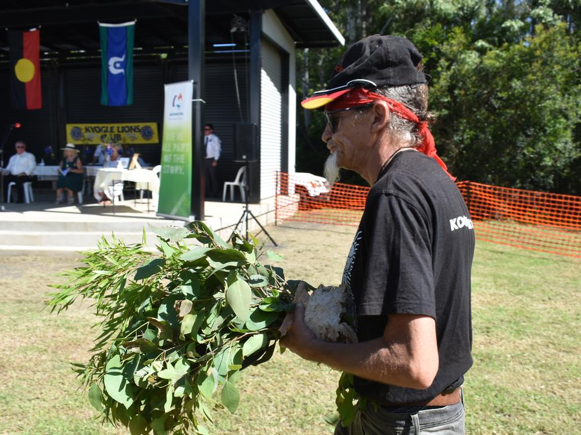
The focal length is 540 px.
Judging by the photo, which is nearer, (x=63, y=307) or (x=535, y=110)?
(x=63, y=307)

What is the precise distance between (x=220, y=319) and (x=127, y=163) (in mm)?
11261

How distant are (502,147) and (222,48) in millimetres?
9067

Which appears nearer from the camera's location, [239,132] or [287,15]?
[239,132]

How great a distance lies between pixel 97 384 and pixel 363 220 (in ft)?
3.20

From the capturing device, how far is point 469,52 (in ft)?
53.8

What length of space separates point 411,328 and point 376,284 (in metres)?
0.13

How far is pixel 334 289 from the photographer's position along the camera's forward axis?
1.53 m

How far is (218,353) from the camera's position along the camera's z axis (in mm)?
1540

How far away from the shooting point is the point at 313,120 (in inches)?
929

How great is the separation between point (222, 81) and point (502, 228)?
843 centimetres

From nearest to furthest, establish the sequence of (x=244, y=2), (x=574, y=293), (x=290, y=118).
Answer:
(x=574, y=293)
(x=244, y=2)
(x=290, y=118)

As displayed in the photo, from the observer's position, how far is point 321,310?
1476 mm

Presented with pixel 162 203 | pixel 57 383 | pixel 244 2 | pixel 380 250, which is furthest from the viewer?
pixel 244 2

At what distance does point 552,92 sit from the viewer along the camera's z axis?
15.7 m

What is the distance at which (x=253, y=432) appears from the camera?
10.8 ft

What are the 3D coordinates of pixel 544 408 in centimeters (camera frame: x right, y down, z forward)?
(174, 131, 359)

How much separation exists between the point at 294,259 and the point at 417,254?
284 inches

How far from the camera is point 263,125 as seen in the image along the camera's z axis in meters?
12.6

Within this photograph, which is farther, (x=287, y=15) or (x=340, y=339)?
(x=287, y=15)

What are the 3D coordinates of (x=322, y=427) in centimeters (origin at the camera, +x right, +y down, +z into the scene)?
(20, 133, 338)

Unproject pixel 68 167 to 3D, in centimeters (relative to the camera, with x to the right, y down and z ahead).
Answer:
(-482, -110, 1190)

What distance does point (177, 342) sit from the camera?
1.67 meters
